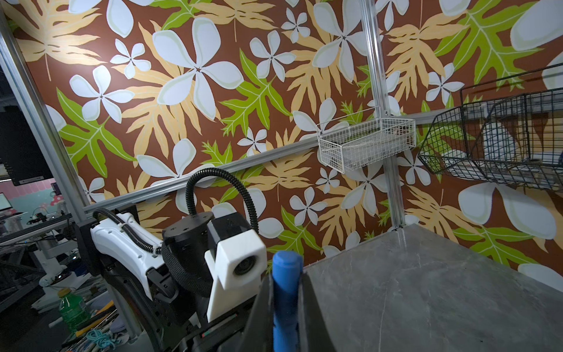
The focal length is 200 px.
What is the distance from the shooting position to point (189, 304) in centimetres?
25.9

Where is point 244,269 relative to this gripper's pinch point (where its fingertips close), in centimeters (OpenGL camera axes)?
(-2.7, -1.4, -5.1)

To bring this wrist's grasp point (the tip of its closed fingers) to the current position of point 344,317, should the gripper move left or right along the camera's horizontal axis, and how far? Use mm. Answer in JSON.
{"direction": "right", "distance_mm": 163}

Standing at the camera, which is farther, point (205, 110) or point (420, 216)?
point (420, 216)

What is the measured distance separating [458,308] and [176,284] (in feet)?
1.94

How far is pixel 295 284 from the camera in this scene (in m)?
0.09

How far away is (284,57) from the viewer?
2.120ft

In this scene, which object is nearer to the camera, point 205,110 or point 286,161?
point 205,110

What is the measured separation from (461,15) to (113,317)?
1.29 m

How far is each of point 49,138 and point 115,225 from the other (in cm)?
38.5

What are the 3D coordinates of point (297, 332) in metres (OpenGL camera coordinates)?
(0.008, -0.068, -0.091)

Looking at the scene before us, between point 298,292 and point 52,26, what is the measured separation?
82.6 cm

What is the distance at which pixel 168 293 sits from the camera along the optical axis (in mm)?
259

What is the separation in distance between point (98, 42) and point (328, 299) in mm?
914

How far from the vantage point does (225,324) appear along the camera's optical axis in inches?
6.49

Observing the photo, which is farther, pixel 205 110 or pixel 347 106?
pixel 347 106

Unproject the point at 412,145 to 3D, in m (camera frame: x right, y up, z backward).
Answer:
(0.420, 0.089, -0.626)

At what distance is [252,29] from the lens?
61.3cm

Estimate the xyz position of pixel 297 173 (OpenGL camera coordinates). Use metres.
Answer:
(0.062, 0.007, -0.717)

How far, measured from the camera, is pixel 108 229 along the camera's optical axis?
0.35 m

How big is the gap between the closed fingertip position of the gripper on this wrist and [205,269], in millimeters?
157

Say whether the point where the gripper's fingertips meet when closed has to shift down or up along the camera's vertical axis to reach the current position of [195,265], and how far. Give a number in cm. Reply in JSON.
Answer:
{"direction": "down", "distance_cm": 4.1}

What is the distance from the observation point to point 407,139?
618 mm

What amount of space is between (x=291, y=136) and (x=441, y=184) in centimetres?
49.9

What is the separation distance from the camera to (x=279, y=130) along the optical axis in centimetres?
67.7
